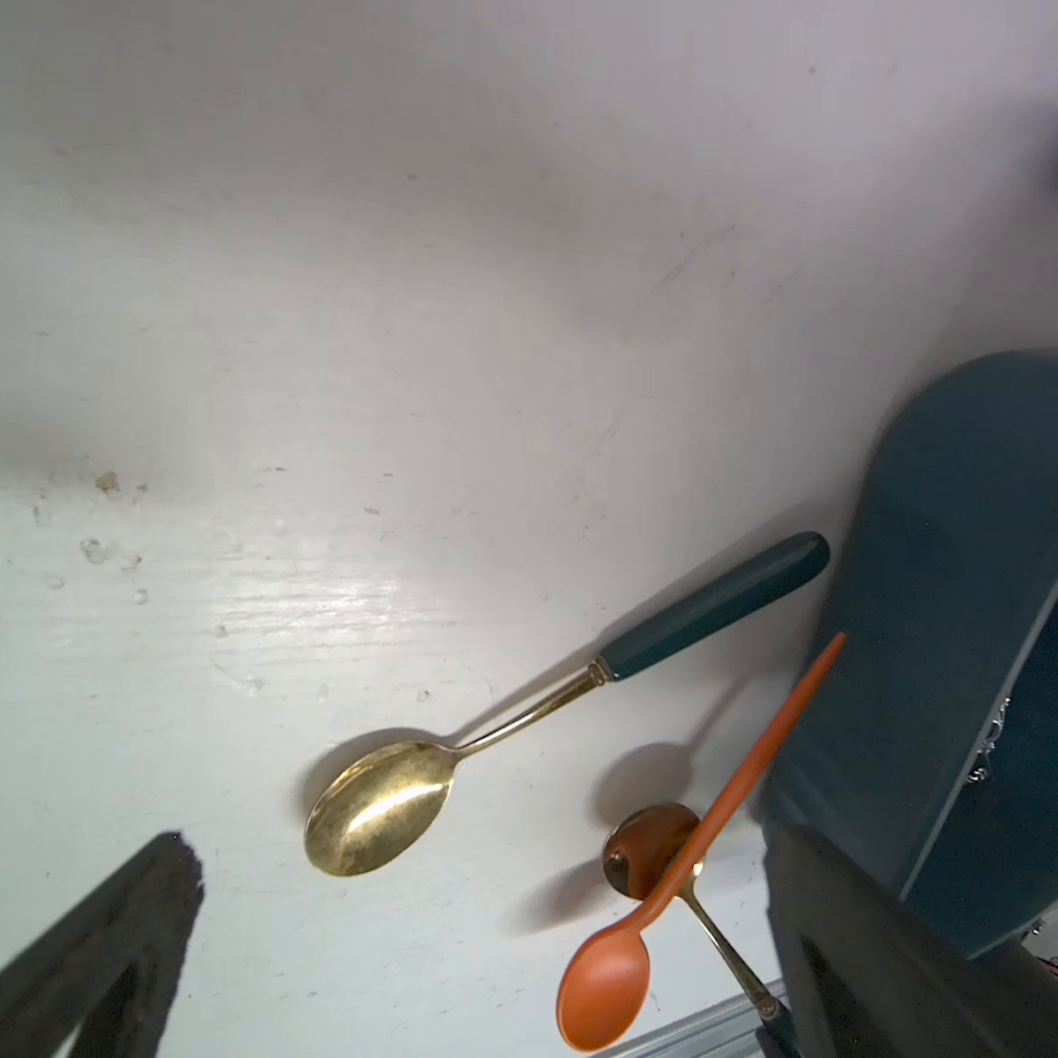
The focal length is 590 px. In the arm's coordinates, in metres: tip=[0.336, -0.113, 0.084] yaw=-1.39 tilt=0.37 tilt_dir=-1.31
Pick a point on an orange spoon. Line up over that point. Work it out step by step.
Orange spoon: pixel (606, 982)
Where the gripper would land: (391, 606)
Error right in the image ≈ 0.073 m
Error up in the image ≈ -0.179 m
Image right, in the arm's axes = (cos(yaw), sin(yaw)) = (cos(-1.39), sin(-1.39)) = (0.180, -0.984)
Image up, in the arm's axes = (-sin(yaw), cos(yaw)) = (0.984, 0.180)
Move = error right * image right + error up * image up = 0.073 * (0.180, -0.984) + (-0.179) * (0.984, 0.180) = (-0.163, -0.104) m
New position = tip + move = (0.336, -0.113) + (-0.163, -0.104) = (0.173, -0.217) m
Distance to move = sqrt((-0.163)^2 + (-0.104)^2) = 0.193 m
Lined up before moving (within 0.02 m)? 0.193 >= 0.02, so no
